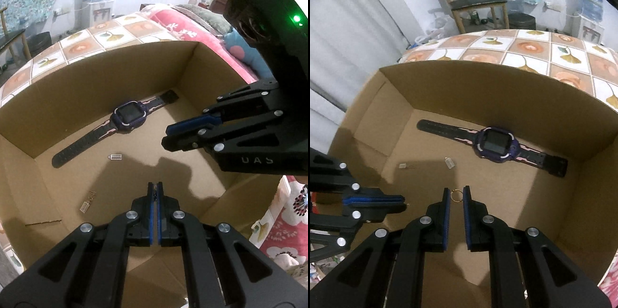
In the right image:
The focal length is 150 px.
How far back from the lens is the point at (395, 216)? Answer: Roughly 196 millimeters
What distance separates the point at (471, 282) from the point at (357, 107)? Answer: Roughly 281 millimeters
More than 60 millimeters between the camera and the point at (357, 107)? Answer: Yes
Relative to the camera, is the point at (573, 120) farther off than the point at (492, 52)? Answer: No
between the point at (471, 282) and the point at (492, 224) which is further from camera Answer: The point at (471, 282)
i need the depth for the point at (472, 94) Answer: Roughly 151 millimeters
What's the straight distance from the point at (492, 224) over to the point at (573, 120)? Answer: Roughly 117 millimeters
